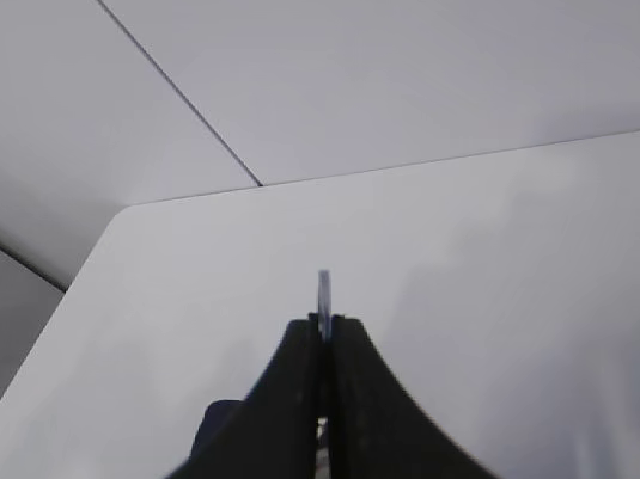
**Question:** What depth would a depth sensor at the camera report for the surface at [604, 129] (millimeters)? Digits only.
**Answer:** 444

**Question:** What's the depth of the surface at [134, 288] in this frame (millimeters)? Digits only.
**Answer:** 660

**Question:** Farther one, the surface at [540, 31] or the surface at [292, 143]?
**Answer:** surface at [292, 143]

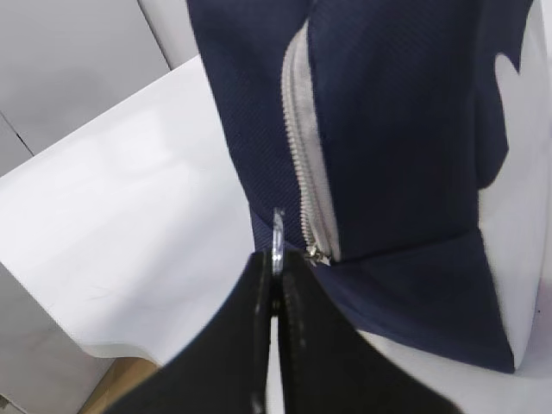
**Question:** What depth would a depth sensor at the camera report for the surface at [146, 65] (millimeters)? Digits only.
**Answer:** 1173

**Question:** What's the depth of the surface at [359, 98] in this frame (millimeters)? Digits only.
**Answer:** 116

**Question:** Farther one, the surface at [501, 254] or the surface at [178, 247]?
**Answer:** surface at [178, 247]

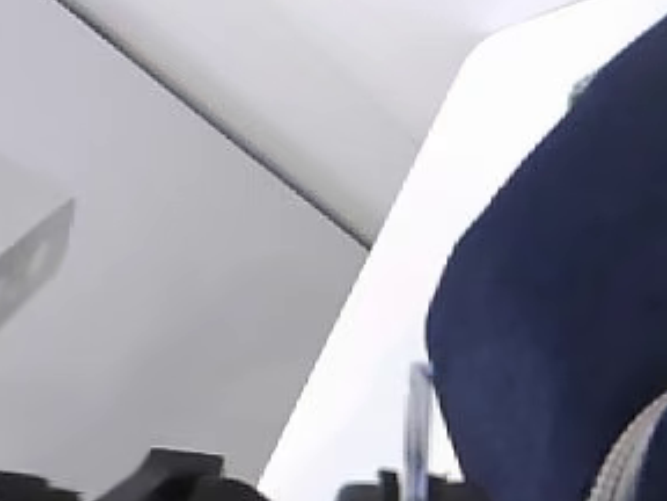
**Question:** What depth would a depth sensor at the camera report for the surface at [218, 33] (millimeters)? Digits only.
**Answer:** 1104

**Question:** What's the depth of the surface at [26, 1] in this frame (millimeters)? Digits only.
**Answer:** 1139

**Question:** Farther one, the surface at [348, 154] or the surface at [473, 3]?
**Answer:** surface at [348, 154]

